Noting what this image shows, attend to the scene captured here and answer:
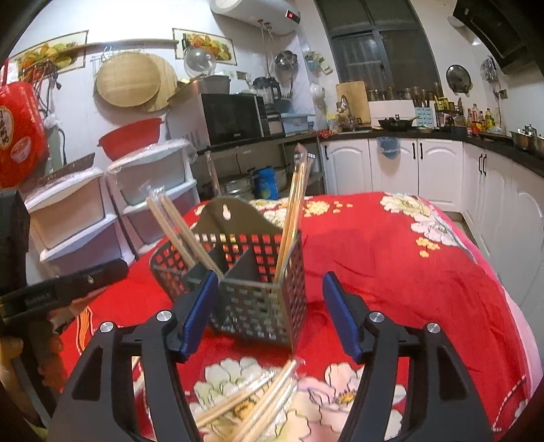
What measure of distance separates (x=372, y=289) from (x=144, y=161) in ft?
2.403

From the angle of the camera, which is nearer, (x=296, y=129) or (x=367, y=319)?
(x=367, y=319)

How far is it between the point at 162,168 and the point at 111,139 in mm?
245

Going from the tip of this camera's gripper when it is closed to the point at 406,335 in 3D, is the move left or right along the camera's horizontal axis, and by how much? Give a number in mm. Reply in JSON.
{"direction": "right", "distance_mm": 55}

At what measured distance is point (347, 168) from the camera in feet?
5.378

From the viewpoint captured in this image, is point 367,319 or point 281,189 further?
point 281,189

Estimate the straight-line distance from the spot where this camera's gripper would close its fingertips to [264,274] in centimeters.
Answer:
13.0

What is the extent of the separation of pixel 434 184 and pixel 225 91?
159.1 centimetres

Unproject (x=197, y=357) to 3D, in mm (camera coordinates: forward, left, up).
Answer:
(207, 89, -164)

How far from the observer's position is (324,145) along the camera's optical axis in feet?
5.449

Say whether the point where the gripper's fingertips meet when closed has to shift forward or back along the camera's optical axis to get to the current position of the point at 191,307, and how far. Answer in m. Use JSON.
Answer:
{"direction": "back", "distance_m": 0.045}

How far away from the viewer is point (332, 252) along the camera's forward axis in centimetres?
35.5

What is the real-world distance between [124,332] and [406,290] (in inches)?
11.70

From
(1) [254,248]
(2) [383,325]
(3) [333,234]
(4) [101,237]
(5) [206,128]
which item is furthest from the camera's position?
(5) [206,128]

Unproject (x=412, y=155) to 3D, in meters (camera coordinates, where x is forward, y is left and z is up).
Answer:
(1.262, -1.087, 0.522)

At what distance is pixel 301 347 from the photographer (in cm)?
20.6

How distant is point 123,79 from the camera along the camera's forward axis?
2.178 feet

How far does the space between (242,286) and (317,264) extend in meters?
0.188

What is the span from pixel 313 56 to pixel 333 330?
236.3 cm

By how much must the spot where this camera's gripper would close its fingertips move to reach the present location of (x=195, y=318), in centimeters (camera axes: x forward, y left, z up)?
(-4.9, 3.4, -0.5)

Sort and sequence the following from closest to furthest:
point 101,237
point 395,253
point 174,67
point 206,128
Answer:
1. point 395,253
2. point 101,237
3. point 206,128
4. point 174,67

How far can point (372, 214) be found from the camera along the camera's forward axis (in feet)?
1.467

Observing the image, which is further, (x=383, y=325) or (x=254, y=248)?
(x=254, y=248)

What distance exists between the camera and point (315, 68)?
1731 millimetres

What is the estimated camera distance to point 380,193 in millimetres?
531

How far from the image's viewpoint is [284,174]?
1.342 meters

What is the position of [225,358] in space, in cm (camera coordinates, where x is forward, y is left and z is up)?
(20.4, 5.3, -15.8)
